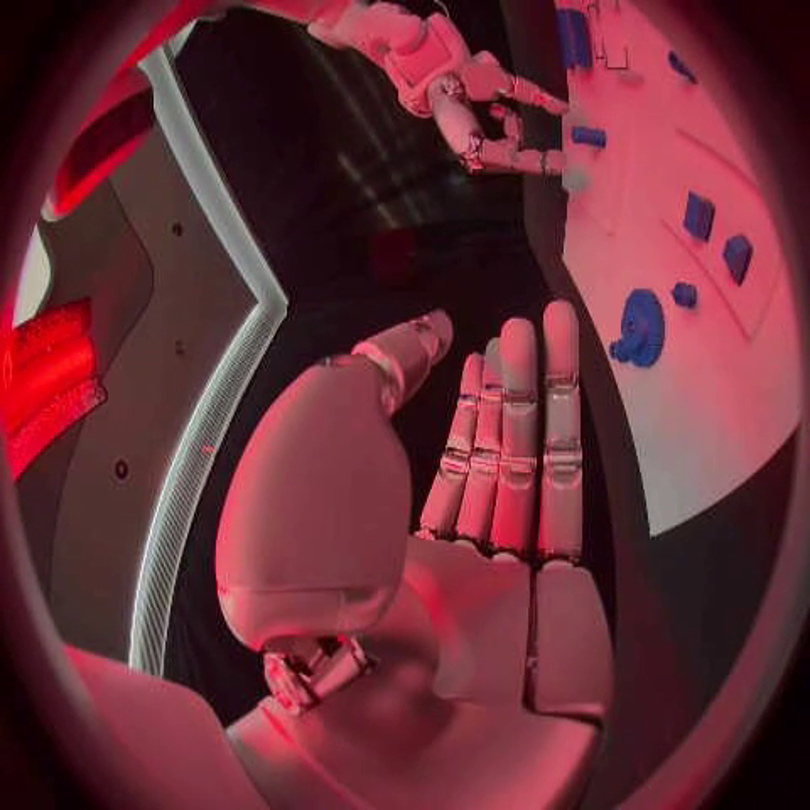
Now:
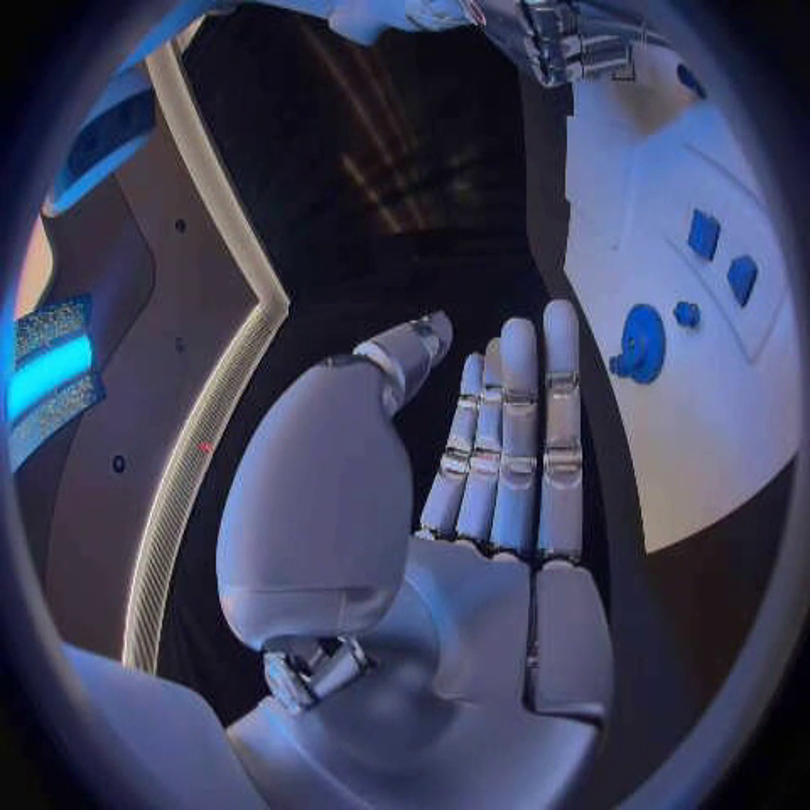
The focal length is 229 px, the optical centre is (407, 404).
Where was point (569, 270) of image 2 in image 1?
[567, 260]
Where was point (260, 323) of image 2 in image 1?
[260, 324]
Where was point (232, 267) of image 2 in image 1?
[230, 269]
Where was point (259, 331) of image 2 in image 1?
[258, 332]
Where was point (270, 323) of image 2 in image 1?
[270, 324]
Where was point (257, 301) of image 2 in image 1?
[256, 302]
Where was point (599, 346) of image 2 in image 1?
[599, 332]
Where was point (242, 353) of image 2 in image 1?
[241, 355]
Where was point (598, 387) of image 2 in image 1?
[598, 371]
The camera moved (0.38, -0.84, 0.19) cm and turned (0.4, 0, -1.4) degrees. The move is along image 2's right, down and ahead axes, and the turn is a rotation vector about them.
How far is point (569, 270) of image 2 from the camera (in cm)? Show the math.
Match in image 1: (567, 260)
Lens distortion: too large to triangulate
Depth by eye ≈ 31.2 cm
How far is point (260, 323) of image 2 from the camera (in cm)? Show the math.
Match in image 1: (260, 324)
Lens distortion: too large to triangulate
Depth by eye ≈ 139.5 cm
